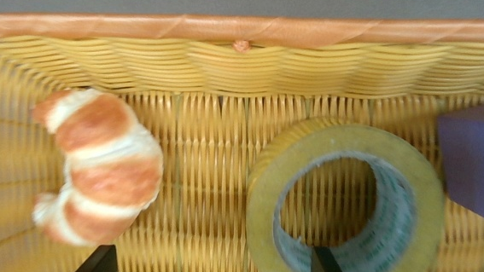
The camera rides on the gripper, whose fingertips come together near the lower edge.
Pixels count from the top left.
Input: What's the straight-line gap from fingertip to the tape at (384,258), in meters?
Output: 0.108 metres.
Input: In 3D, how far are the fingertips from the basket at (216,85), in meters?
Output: 0.110 metres.
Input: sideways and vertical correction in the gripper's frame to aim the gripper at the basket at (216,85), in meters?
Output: 0.002 metres left and 0.093 metres up.
